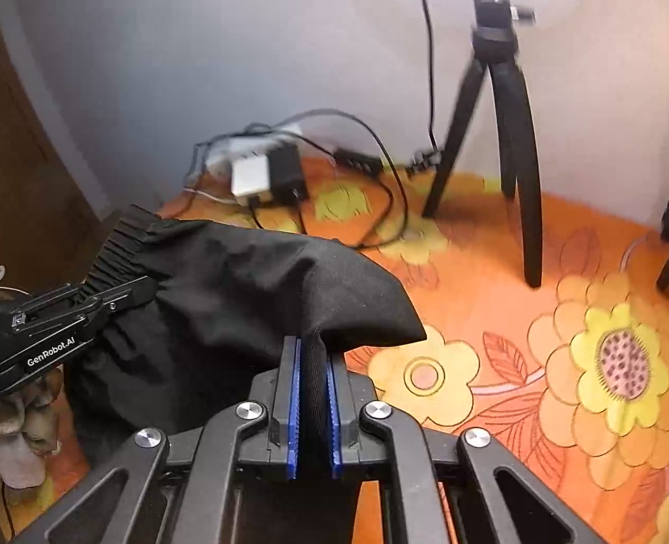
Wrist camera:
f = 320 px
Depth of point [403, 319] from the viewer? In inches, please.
5.1

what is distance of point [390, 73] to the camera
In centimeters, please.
28.7

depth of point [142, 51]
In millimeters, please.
426

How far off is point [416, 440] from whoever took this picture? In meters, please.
0.067

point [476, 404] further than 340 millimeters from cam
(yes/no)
no

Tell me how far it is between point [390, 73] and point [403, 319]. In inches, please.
10.8

